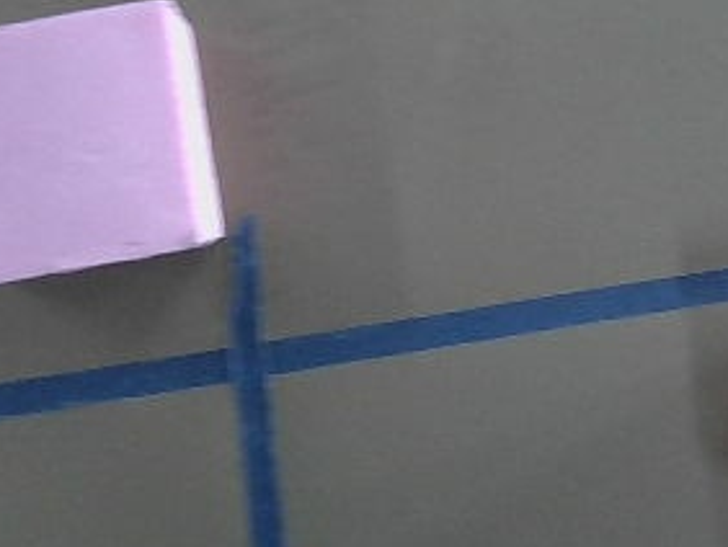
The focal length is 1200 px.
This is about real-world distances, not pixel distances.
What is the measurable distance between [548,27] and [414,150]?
5.5 centimetres

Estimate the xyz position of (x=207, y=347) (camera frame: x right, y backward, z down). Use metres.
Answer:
(-0.045, -0.353, 0.021)

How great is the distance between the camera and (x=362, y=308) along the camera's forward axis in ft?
1.165

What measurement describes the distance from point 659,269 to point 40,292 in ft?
0.596

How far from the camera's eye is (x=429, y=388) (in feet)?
1.173

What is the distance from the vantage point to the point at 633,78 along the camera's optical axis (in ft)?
1.168

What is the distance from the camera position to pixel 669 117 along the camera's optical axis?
0.357m

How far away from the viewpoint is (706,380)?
362 millimetres

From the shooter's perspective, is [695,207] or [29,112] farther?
[695,207]

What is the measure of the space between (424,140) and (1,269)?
127 mm

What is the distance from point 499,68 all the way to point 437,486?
0.125m

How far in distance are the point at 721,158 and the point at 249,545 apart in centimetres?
18.0

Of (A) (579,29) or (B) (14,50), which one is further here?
(A) (579,29)

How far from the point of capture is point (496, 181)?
355mm

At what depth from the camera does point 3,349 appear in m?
0.350

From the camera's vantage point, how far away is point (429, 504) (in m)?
0.359

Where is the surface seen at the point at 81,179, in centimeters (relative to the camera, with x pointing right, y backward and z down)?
(-6.8, -29.0, -2.3)

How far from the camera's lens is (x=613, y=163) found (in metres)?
0.357

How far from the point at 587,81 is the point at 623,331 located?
76 mm

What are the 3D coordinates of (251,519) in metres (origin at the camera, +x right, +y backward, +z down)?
(-0.032, -0.356, 0.070)

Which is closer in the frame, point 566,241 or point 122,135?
point 122,135
